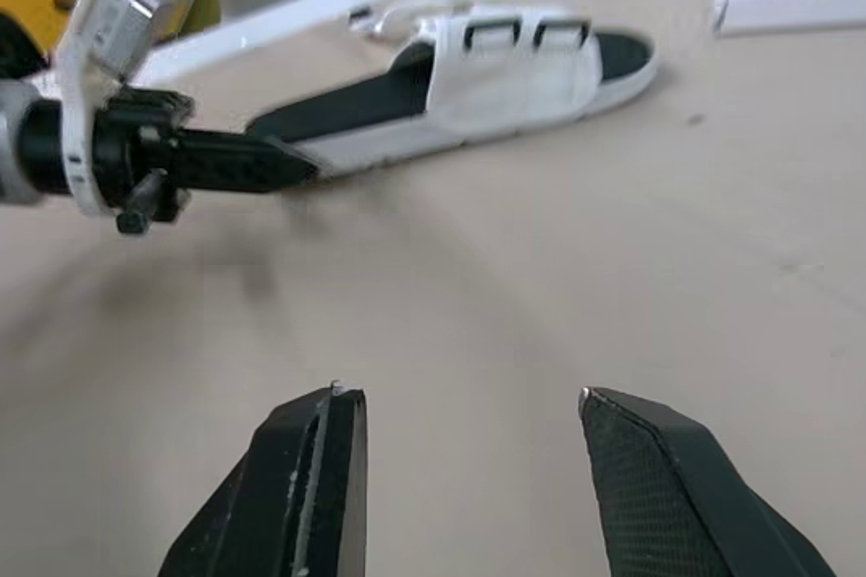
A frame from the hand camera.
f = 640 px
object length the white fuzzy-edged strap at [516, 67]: 10.7 cm
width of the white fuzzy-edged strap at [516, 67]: 7.3 cm
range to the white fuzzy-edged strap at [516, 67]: 38.9 cm
